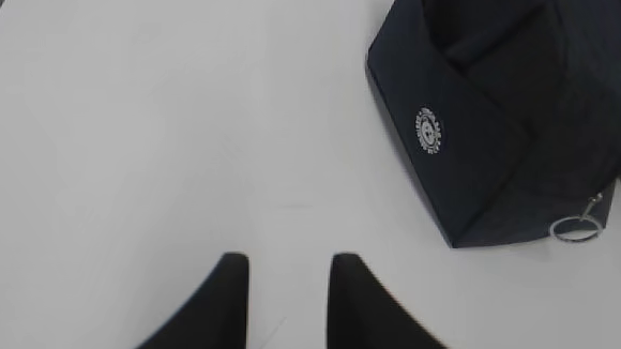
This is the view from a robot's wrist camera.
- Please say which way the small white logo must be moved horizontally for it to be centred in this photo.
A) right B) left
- B) left
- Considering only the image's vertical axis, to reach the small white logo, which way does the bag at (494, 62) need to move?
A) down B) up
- A) down
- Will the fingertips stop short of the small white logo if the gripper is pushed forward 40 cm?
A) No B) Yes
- A) No
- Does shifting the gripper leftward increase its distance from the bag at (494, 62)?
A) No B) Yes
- B) Yes
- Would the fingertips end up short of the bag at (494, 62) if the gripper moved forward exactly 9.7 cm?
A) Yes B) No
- A) Yes
